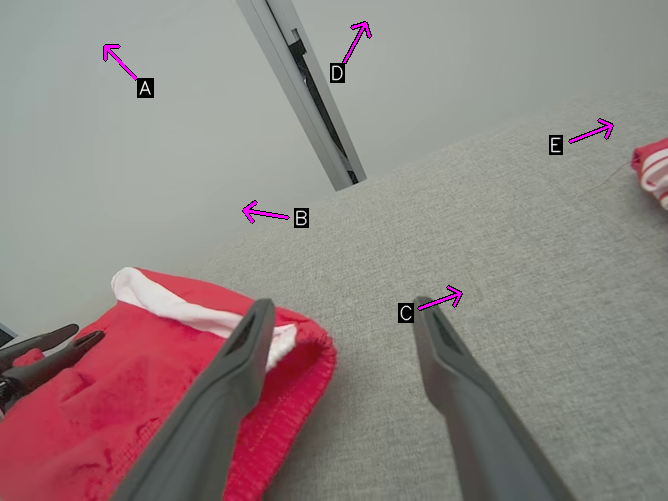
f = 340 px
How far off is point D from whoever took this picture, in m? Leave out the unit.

0.471

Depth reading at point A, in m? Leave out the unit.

0.484

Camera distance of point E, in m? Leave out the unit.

0.231

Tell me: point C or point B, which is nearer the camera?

point C

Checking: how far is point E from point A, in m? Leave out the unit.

0.616

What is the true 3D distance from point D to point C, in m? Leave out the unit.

0.453

